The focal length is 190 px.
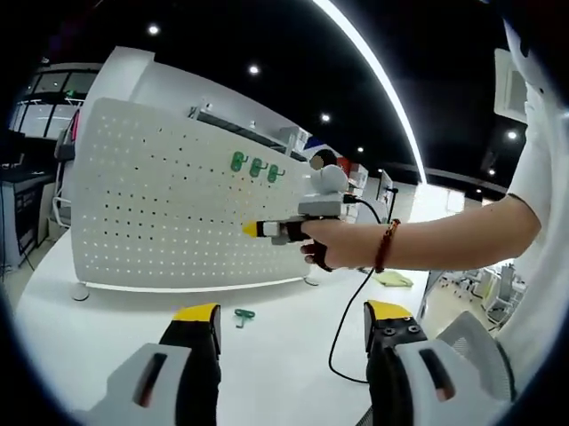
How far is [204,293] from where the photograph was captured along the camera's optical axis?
0.390 meters

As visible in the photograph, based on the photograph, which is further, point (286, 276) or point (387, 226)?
point (286, 276)

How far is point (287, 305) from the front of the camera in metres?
0.448

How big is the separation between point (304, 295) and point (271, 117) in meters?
3.416

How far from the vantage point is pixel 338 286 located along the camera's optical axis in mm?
654

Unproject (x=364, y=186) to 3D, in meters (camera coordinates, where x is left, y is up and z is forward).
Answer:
(-2.021, 0.822, 4.764)

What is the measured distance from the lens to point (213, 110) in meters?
2.402

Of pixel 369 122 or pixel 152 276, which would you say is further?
pixel 369 122

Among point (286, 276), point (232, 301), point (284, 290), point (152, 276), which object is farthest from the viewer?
point (286, 276)

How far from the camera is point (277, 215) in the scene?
1.644ft

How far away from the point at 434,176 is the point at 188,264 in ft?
19.271

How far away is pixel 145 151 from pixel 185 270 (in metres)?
0.262

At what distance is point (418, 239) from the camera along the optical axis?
0.177 meters

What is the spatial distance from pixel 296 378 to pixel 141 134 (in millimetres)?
489

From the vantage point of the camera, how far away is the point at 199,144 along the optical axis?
319 mm

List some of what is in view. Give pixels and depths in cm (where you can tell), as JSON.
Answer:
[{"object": "white pegboard plate", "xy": [169, 213], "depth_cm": 31.3}, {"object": "black cable", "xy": [338, 331]}, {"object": "loose green hook", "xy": [244, 314], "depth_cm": 34.7}, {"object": "yellow-green cloth", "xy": [392, 279], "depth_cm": 82.1}]

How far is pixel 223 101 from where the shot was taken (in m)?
2.460

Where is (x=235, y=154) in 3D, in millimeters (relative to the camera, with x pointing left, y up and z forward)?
(116, 134, 377)
